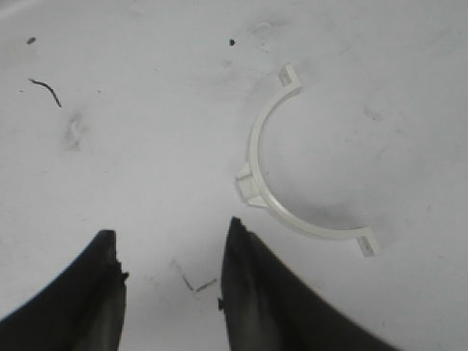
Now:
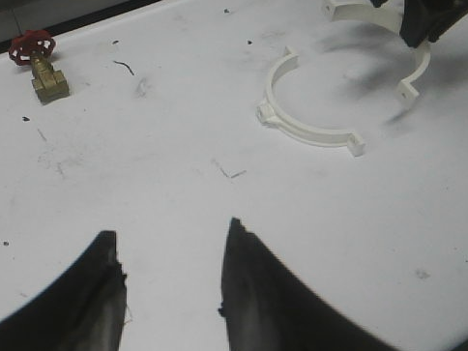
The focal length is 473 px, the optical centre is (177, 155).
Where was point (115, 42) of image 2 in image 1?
[31, 40]
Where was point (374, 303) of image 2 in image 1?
out of view
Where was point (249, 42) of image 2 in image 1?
[232, 41]
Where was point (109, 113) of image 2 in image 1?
[29, 179]
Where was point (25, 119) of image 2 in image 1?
out of view
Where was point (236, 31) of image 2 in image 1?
[213, 18]
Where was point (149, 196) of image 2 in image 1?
hidden
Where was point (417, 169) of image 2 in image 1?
[443, 279]
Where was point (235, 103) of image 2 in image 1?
[206, 161]
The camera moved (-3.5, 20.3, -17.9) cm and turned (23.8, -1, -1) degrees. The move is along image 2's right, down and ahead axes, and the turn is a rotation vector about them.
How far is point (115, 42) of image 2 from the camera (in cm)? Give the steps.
Match in image 1: (31, 40)
Lens distortion: small
Corrected for the turn = (31, 40) rotated by (-23.8, 1, 1) degrees = (42, 237)
Disparity in y = 237 - 42 = 195 px
Pixels from centre = 237 - 155 = 82 px
Depth = (focal length · move down - pixels from centre · move ahead) / disparity = (473 · 20.3 - 82 · (-17.9)) / 195 = (9601.9 - (-1467.8)) / 195 = 11069.7 / 195 = 56.8 cm
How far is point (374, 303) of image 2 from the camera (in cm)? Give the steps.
Match in image 1: out of view, so can't triangulate
Estimated depth ≈ 37.3 cm
